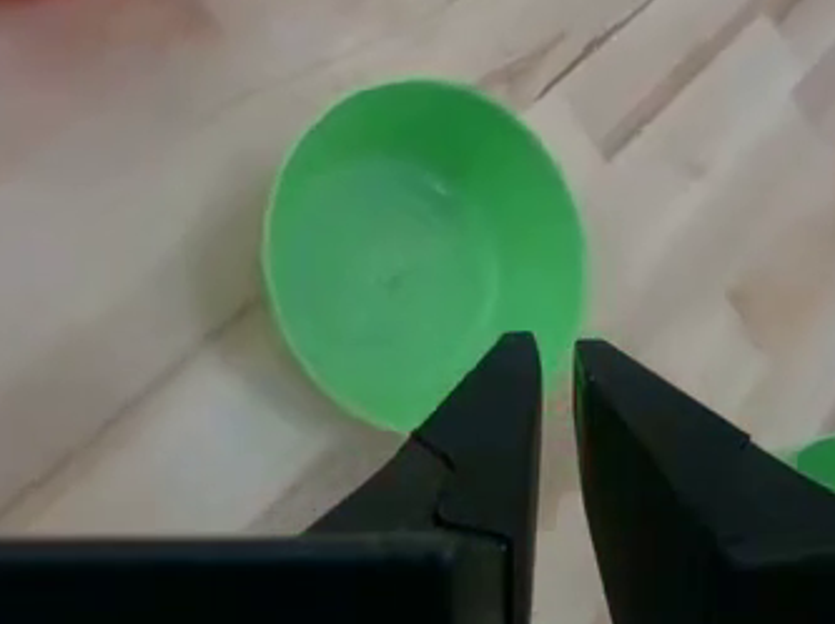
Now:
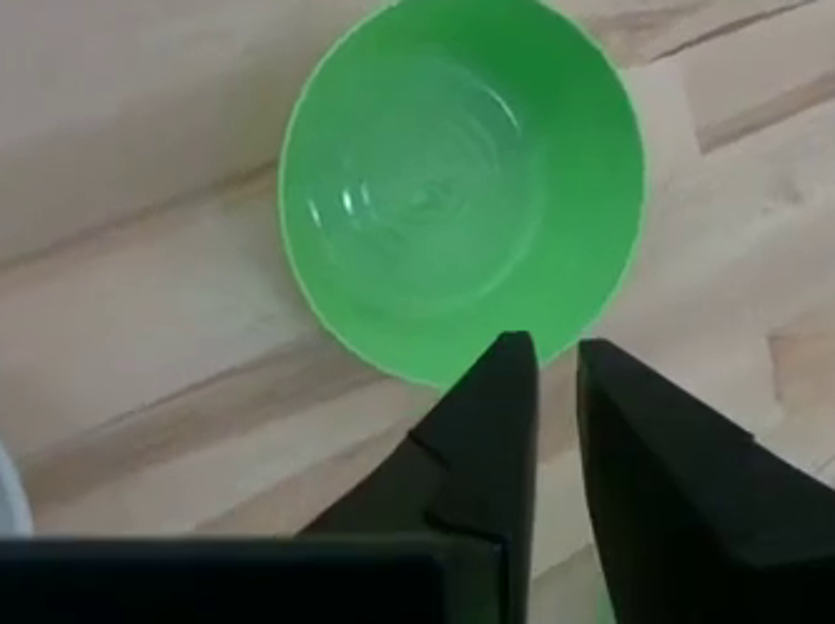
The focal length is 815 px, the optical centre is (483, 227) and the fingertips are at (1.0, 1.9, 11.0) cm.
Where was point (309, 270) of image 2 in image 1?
[327, 377]
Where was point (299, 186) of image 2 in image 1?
[288, 310]
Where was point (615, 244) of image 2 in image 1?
[568, 258]
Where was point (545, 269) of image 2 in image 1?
[519, 300]
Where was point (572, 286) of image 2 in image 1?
[549, 307]
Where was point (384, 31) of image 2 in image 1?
[311, 154]
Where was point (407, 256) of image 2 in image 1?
[401, 337]
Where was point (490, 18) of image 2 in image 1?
[395, 111]
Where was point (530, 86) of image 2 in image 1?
[446, 155]
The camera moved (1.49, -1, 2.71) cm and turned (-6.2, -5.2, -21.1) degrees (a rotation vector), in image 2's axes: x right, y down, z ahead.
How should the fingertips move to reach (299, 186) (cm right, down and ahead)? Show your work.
In image 1: (288, 310)
Lens distortion: small
With the camera's turn undone = (288, 310) rotated by (6.2, 5.2, 21.1) degrees = (363, 162)
Parallax in x = 363 - 299 = 64 px
Pixels from centre = 363 - 483 = -120 px
Depth = (focal length × move right - pixels from centre × move ahead) / parallax = (815 × 1.49 - (-120) × 2.71) / 64 = (1214.35 - (-325.2)) / 64 = 1539.55 / 64 = 24.1 cm
Right of the camera = (x - centre x) × depth / focal length = (299 - 483) × 24.1 / 815 = -5.4 cm
Down from the camera = (y - centre y) × depth / focal length = (186 - 227) × 24.1 / 815 = -1.2 cm
From the fingertips = (right, down, depth) - fingertips = (-5.4, -1.2, 24.1) - (1.0, 1.9, 11.0) = (-6.4, -3.1, 13.1) cm
Between the fingers? no
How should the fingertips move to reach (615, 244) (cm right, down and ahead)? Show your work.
In image 1: (568, 258)
Lens distortion: small
With the camera's turn undone = (568, 258) rotated by (6.2, 5.2, 21.1) degrees = (641, 214)
Parallax in y = 214 - 244 = -30 px
Pixels from centre = 214 - 227 = -13 px
Depth = (focal length × move down - pixels from centre × move ahead) / parallax = (815 × (-1) - (-13) × 2.71) / (-30) = (-815 - (-35.23)) / (-30) = -779.77 / (-30) = 26.0 cm
Right of the camera = (x - centre x) × depth / focal length = (615 - 483) × 26.0 / 815 = 4.2 cm
Down from the camera = (y - centre y) × depth / focal length = (244 - 227) × 26.0 / 815 = 0.5 cm
From the fingertips = (right, down, depth) - fingertips = (4.2, 0.5, 26.0) - (1.0, 1.9, 11.0) = (3.2, -1.4, 15.0) cm
Between the fingers? no
